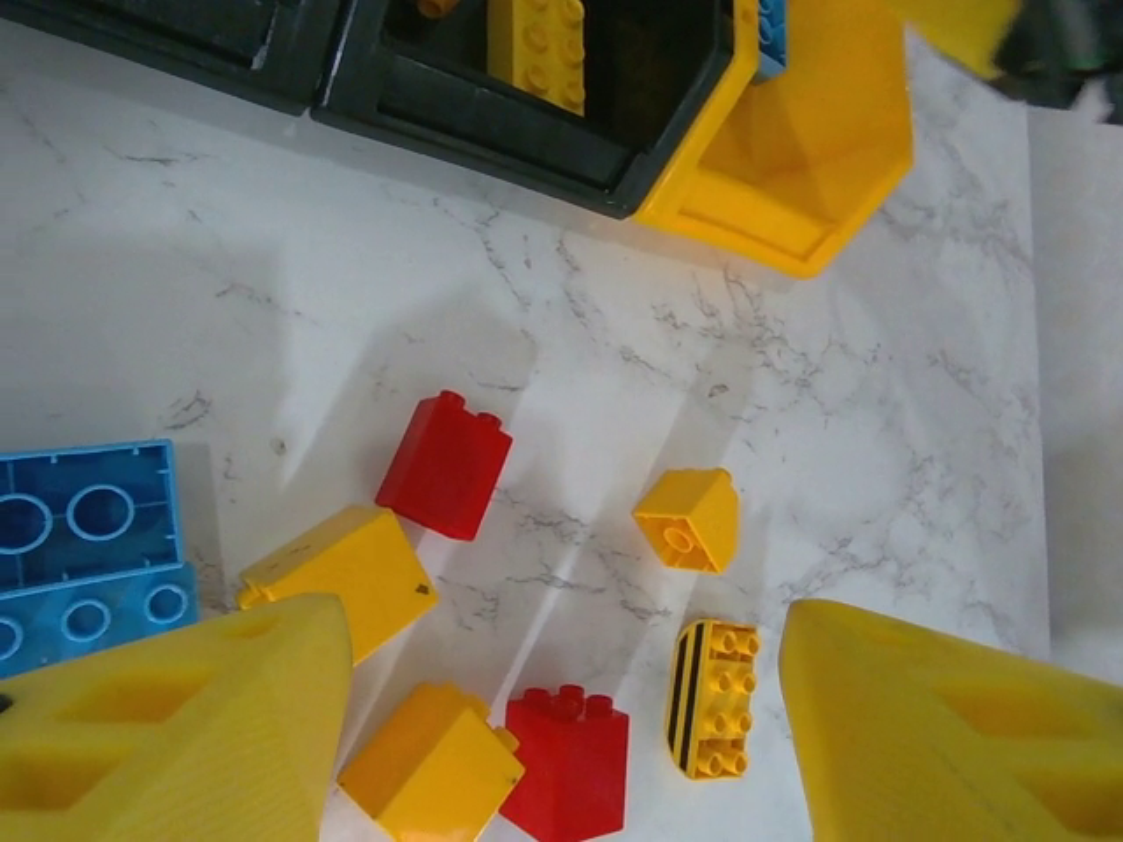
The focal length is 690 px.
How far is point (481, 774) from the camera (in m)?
0.20
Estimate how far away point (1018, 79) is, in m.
0.23
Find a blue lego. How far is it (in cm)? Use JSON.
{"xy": [95, 577], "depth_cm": 15.4}
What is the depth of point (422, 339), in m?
0.24
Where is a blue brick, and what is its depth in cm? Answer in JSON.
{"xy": [72, 621], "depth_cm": 15.4}
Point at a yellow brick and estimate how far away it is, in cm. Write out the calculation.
Location: (536, 35)
Opposite edges: (488, 57), (583, 57)
Apparent size = 583 - 488 = 95 px
True size: about 3.5 cm
Distance from the camera = focal length * true size / apparent size = 690 * 3.5 / 95 = 25.4 cm
